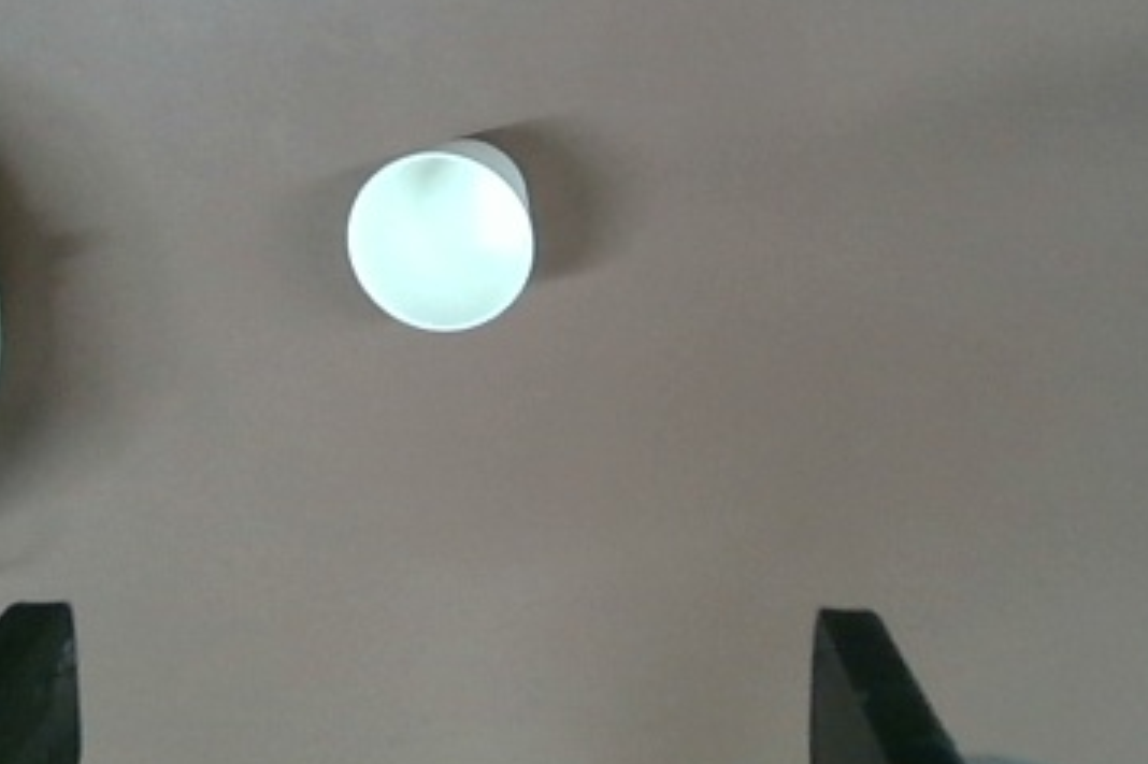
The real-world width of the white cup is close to 7.9cm.
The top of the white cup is 8.4cm above the work surface.
